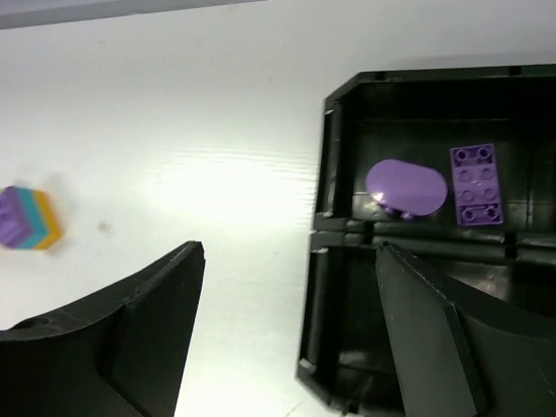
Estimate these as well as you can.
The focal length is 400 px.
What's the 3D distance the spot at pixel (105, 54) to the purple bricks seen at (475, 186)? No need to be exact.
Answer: 17 in
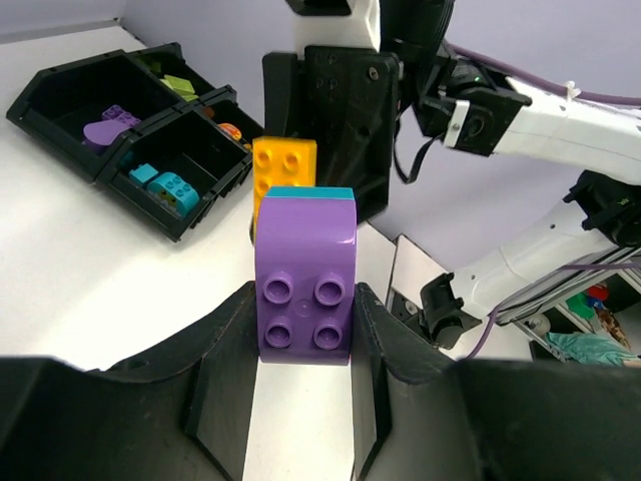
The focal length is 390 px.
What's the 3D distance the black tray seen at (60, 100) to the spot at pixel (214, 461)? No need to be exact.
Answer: 22 in
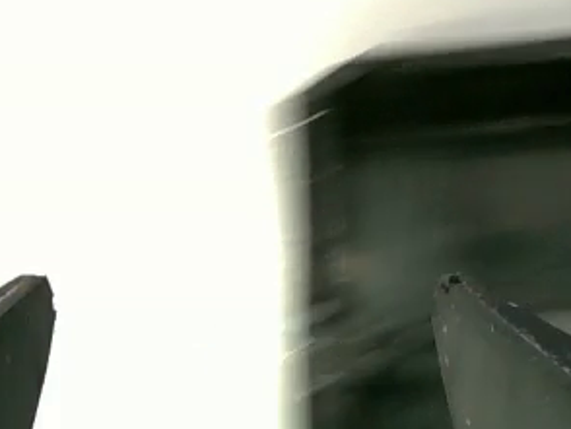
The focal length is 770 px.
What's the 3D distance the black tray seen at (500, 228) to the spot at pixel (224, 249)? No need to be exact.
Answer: 5 in
